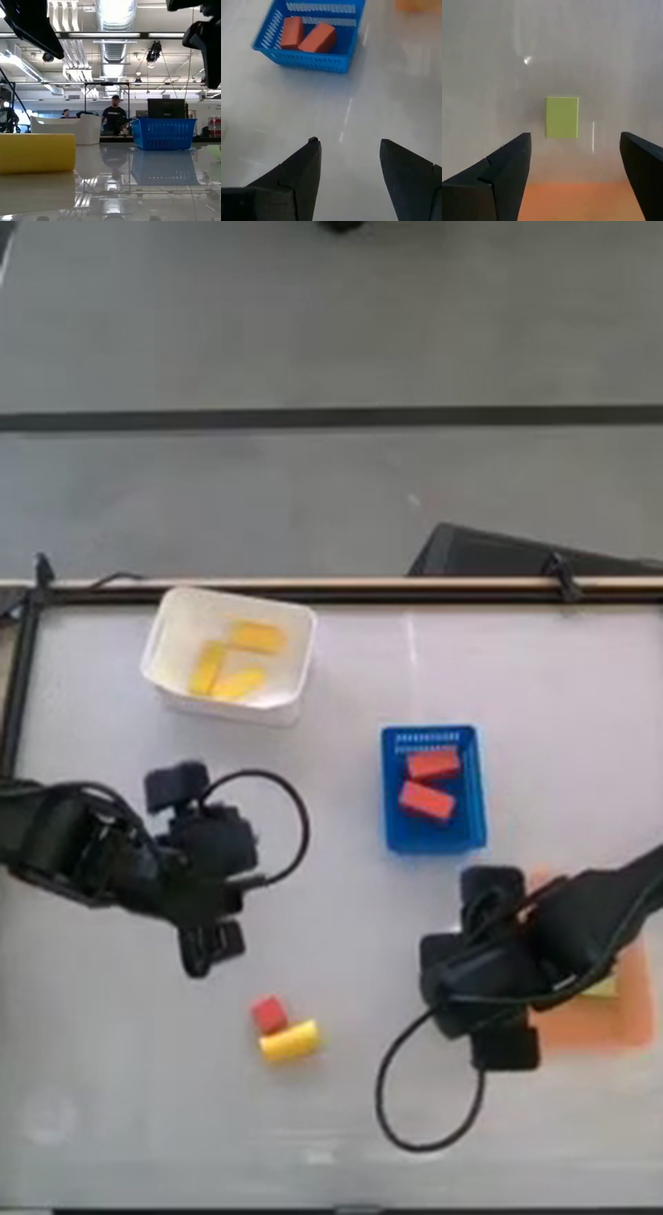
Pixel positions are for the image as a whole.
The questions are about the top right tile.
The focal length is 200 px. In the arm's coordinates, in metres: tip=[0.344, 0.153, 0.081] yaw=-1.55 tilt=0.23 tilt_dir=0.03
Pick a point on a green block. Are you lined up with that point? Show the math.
Green block: pixel (562, 116)
Spot straight below the gripper: (574, 118)
Offset right in the image ≈ -0.010 m
Offset up in the image ≈ 0.001 m
Image right, in the arm's axes = (cos(yaw), sin(yaw)) = (cos(-1.55), sin(-1.55)) = (0.021, -1.000)
Image up, in the arm's axes = (-sin(yaw), cos(yaw)) = (1.000, 0.021)
Move = offset right * image right + offset up * image up = -0.010 * (0.021, -1.000) + 0.001 * (1.000, 0.021) = (0.001, 0.010) m
Target = tip + move = (0.344, 0.153) + (0.001, 0.010) = (0.345, 0.163) m
Distance to move = sqrt(0.001^2 + 0.010^2) = 0.010 m
Lined up (within 0.02 m)? 0.010 < 0.02, so yes
